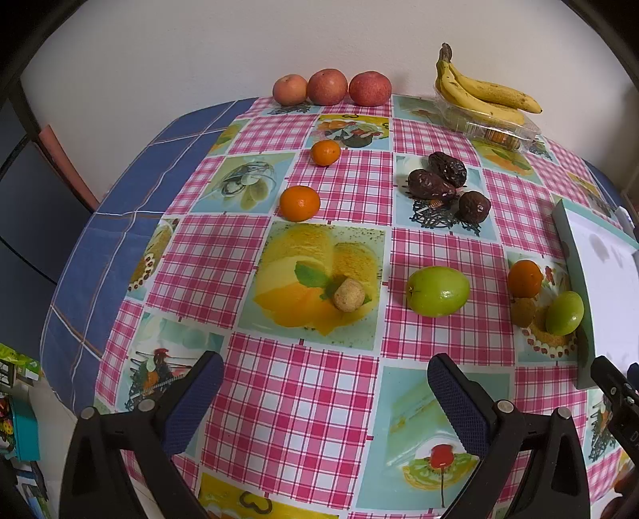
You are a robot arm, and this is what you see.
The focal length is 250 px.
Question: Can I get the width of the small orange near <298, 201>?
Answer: about 1.5 inches

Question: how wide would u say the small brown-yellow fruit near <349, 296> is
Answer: about 0.9 inches

